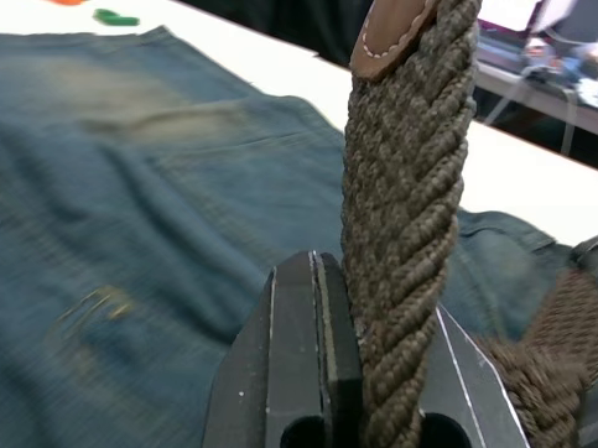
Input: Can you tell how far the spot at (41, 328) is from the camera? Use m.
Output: Approximately 0.177 meters.
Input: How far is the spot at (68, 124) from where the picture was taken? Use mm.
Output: Approximately 292 millimeters.
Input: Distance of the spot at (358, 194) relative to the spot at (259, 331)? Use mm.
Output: Approximately 26 millimeters.
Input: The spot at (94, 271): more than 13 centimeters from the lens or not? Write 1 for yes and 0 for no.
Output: 1
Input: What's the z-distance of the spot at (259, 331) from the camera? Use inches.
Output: Approximately 2.7 inches.
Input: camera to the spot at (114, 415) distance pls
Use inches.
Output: Approximately 6.1 inches.
